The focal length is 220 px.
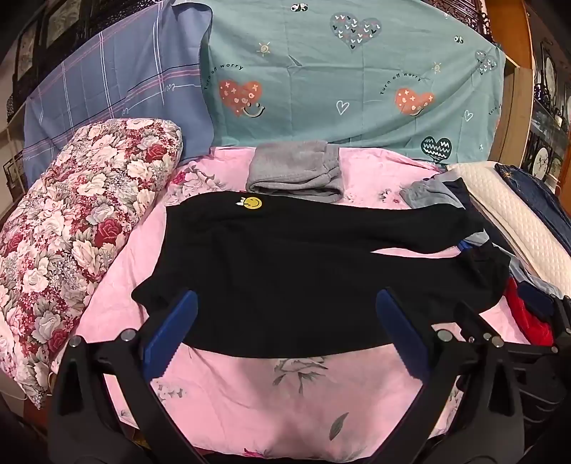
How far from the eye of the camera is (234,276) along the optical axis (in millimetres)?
346

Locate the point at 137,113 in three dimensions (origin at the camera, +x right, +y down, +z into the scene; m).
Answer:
(-0.556, -0.426, 0.603)

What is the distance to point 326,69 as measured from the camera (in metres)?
0.54

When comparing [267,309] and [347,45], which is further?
[347,45]

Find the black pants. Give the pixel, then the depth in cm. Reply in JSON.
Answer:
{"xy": [303, 264], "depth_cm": 36.7}

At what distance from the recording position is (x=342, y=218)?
46.3cm

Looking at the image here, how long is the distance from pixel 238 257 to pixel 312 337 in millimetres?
182

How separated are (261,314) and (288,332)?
0.159 feet

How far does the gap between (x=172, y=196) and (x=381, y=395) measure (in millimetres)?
628

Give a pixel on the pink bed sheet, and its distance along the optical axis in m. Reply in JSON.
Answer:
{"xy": [285, 399], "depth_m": 0.200}

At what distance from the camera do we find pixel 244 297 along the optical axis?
0.32m

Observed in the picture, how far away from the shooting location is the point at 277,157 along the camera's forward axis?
53.4 cm

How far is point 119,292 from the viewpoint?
31.6 centimetres

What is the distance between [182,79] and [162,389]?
786 millimetres

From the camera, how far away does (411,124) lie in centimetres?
63.2

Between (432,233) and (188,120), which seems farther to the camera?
(188,120)

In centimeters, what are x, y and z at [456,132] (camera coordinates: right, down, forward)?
(69.3, -37.8, 62.0)

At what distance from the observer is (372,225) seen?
42.9 centimetres
